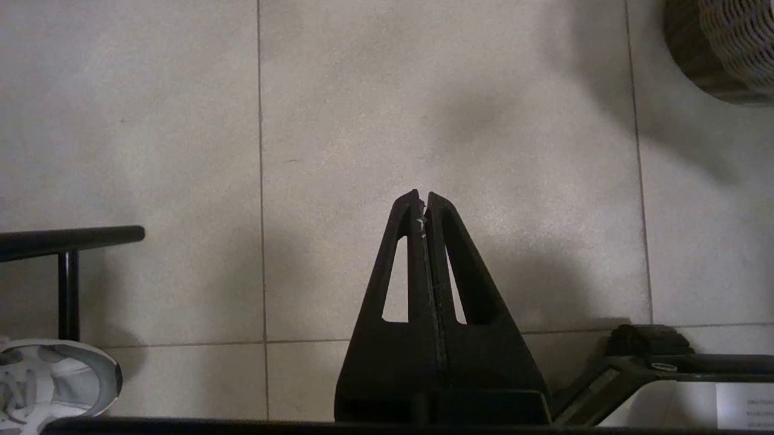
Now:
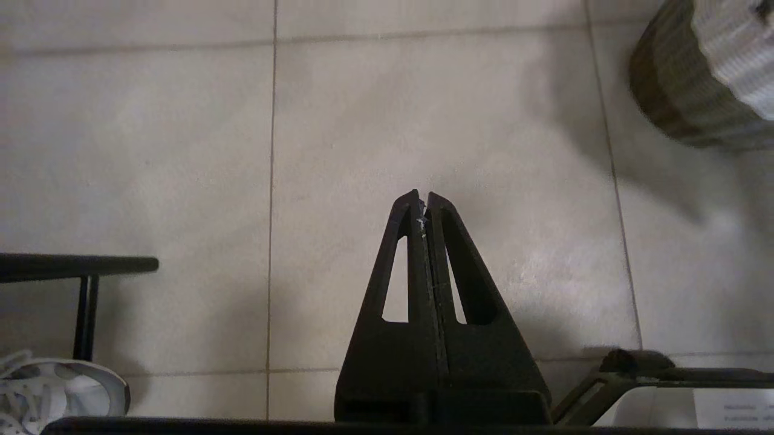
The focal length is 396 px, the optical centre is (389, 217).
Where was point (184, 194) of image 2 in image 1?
[166, 157]
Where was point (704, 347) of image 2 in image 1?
[716, 318]
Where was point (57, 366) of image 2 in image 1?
[40, 349]
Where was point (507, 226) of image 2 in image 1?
[517, 191]
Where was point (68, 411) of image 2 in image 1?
[56, 395]
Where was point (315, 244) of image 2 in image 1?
[310, 210]
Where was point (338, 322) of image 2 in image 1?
[337, 293]
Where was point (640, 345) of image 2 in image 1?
[650, 317]
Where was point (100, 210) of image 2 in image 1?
[77, 174]
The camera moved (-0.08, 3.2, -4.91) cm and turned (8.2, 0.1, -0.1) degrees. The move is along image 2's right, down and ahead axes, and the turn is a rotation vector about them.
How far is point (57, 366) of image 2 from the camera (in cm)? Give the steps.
In image 1: (40, 349)
Lens distortion: too large to triangulate
Depth by eye ≈ 46.3 cm
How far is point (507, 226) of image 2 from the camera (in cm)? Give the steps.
In image 1: (517, 191)
Lens distortion: small
Without the rotation = (517, 191) rotated by (-8.2, -0.1, 0.1) degrees = (516, 248)
Disparity in y = 248 - 226 = 22 px
Pixels from centre = 248 - 217 = 31 px
Depth = (focal length · move down - pixels from centre · move ahead) / disparity = (396 · 3.2 - 31 · (-4.91)) / 22 = (1267.2 - (-152.21)) / 22 = 1419.41 / 22 = 64.5 cm
